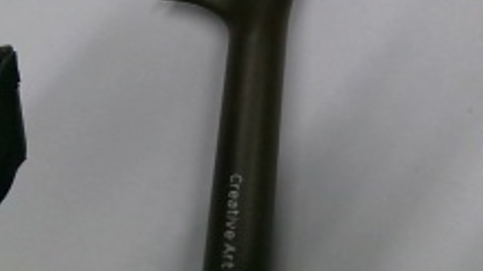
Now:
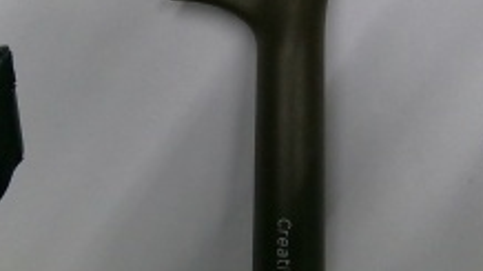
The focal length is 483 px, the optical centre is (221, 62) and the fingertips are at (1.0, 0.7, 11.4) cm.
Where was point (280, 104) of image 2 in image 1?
[244, 84]
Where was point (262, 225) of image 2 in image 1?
[218, 190]
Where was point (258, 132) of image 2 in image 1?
[223, 107]
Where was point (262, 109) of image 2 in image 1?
[228, 89]
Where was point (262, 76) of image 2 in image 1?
[231, 62]
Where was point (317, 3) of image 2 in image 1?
[282, 2]
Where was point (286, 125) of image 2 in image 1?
[248, 96]
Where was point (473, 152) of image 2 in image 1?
[423, 144]
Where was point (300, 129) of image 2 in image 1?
[259, 100]
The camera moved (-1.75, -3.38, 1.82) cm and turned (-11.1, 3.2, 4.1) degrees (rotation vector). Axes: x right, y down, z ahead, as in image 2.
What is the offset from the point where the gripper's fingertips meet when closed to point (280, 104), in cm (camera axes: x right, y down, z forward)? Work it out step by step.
Match in image 1: (244, 84)
Lens distortion: small
Corrected for the turn = (244, 84) rotated by (11.1, -3.2, -4.1) degrees = (215, -11)
Disparity in y = -11 - 104 = -115 px
Pixels from centre = -11 - 62 = -73 px
Depth = (focal length * move down - pixels from centre * move ahead) / disparity = (483 * (-3.38) - (-73) * 1.82) / (-115) = (-1632.54 - (-132.86)) / (-115) = -1499.68 / (-115) = 13.0 cm
Right of the camera = (x - centre x) * depth / focal length = (280 - 221) * 13.0 / 483 = 1.6 cm
Down from the camera = (y - centre y) * depth / focal length = (104 - 62) * 13.0 / 483 = 1.1 cm
Offset = (right, down, depth) - fingertips = (1.6, 1.1, 13.0) - (1.0, 0.7, 11.4) = (0.6, 0.4, 1.6) cm
Between the fingers? maybe
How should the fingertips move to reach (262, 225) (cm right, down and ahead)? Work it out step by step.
Match in image 1: (218, 190)
Lens distortion: small
Corrected for the turn = (218, 190) rotated by (11.1, -3.2, -4.1) degrees = (197, 95)
Disparity in y = 95 - 225 = -130 px
Pixels from centre = 95 - 62 = 33 px
Depth = (focal length * move down - pixels from centre * move ahead) / disparity = (483 * (-3.38) - 33 * 1.82) / (-130) = (-1632.54 - 60.06) / (-130) = -1692.6 / (-130) = 13.0 cm
Right of the camera = (x - centre x) * depth / focal length = (262 - 221) * 13.0 / 483 = 1.1 cm
Down from the camera = (y - centre y) * depth / focal length = (225 - 62) * 13.0 / 483 = 4.4 cm
Offset = (right, down, depth) - fingertips = (1.1, 4.4, 13.0) - (1.0, 0.7, 11.4) = (0.1, 3.7, 1.6) cm
Between the fingers? no
